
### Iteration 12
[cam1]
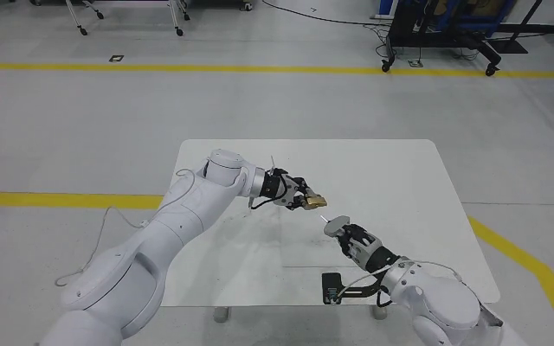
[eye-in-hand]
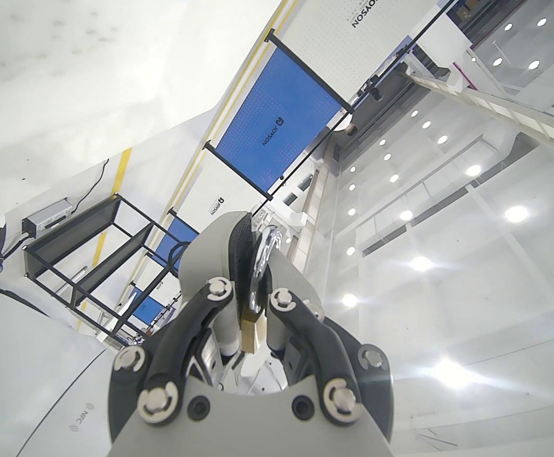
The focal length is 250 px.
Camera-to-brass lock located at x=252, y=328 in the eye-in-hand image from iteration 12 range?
0.12m

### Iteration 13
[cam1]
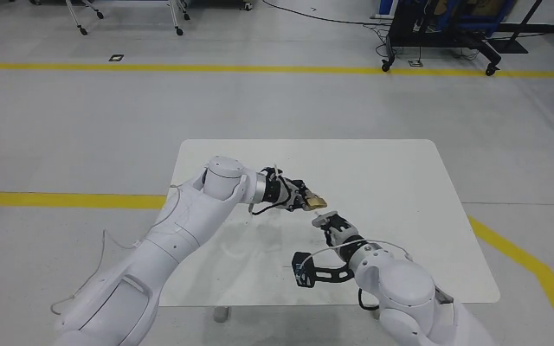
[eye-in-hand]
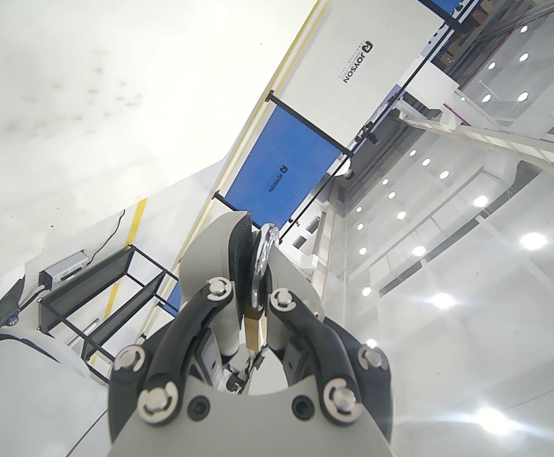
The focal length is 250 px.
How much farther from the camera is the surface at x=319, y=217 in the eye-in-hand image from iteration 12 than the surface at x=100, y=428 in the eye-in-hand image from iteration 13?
7.33m
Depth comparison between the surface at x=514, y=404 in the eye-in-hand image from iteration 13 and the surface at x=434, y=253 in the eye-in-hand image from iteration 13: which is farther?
the surface at x=434, y=253 in the eye-in-hand image from iteration 13
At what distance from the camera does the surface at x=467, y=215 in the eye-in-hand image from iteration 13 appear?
5.36m
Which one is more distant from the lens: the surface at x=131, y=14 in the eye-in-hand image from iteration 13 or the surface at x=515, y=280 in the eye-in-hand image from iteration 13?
the surface at x=515, y=280 in the eye-in-hand image from iteration 13
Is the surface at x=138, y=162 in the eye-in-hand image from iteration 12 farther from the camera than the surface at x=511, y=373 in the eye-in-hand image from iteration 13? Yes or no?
no
